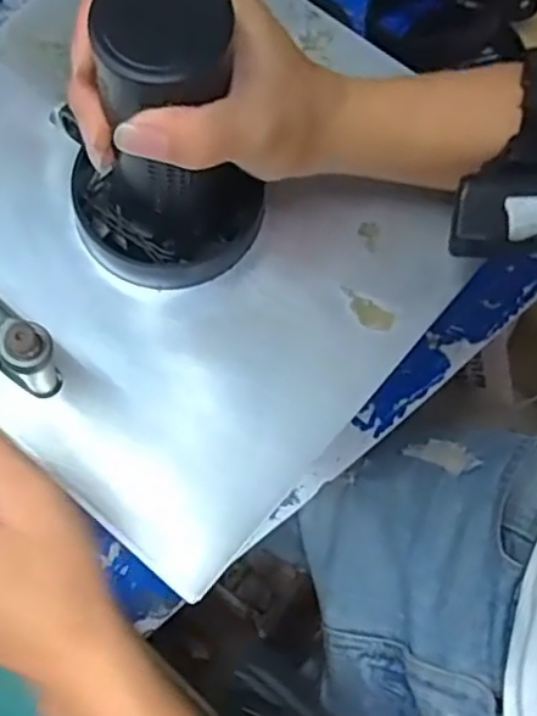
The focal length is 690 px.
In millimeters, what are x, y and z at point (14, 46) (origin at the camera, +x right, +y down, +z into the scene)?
(-150, -179, 413)

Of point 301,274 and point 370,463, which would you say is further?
point 370,463

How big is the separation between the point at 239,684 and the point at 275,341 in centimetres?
73.0

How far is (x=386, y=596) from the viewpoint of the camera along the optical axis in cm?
51.0

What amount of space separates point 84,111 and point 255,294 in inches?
4.82

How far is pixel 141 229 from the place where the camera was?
364 millimetres

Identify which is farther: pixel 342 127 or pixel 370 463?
pixel 370 463

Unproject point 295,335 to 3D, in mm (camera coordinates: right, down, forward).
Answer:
(12, -10, 367)

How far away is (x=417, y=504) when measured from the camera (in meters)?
0.51

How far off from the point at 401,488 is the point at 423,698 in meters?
0.14

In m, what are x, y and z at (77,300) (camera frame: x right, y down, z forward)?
(-0.102, -0.030, 0.362)

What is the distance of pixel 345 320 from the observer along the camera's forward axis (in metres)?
0.37

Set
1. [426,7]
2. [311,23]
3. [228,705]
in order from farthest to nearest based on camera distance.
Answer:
[228,705] > [426,7] > [311,23]

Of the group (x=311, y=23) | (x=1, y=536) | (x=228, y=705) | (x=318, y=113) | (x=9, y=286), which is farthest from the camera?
(x=228, y=705)

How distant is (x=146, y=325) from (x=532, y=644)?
286mm

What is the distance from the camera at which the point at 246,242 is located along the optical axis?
37.9cm

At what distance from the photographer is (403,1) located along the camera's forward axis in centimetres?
64.0

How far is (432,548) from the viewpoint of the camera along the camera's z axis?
1.616 ft

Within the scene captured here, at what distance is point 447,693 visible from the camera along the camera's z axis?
0.45 metres

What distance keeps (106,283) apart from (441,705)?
34.2 cm

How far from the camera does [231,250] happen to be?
374 millimetres

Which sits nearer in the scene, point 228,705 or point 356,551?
point 356,551

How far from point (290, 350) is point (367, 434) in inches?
7.01
